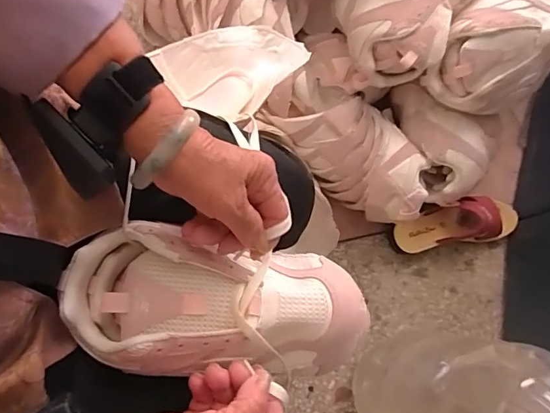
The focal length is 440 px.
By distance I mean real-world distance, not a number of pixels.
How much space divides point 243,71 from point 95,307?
1.121 ft

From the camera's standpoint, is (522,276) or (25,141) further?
(522,276)

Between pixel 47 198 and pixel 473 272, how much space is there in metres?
0.759

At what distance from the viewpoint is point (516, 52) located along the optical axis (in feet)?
2.219

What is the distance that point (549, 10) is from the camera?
692mm

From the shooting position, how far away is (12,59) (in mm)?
253

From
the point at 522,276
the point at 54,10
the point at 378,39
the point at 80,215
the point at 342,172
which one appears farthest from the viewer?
the point at 522,276

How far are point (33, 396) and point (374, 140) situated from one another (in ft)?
2.000

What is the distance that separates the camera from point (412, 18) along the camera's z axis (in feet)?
2.136

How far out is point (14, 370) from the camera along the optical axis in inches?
11.18

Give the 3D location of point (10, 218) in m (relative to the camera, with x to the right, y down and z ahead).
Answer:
(-0.179, 0.008, 0.274)

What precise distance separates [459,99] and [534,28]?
12.5cm

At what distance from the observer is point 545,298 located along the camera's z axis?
0.785m

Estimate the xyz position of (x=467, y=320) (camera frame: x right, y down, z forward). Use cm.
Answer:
(33.5, 20.4, 83.3)

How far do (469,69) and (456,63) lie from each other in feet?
0.066

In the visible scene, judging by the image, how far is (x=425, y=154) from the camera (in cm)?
74.4

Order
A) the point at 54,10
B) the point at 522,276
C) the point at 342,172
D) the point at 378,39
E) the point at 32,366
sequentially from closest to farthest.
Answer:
the point at 54,10 → the point at 32,366 → the point at 378,39 → the point at 342,172 → the point at 522,276

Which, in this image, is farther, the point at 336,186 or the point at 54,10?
the point at 336,186

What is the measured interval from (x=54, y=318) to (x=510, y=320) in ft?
2.600

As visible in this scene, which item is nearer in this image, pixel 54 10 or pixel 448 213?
pixel 54 10

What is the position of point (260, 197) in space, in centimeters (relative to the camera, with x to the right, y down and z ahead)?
(-1.2, -0.6, 31.8)

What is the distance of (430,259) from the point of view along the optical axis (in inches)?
32.93

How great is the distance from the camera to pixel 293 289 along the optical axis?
352mm
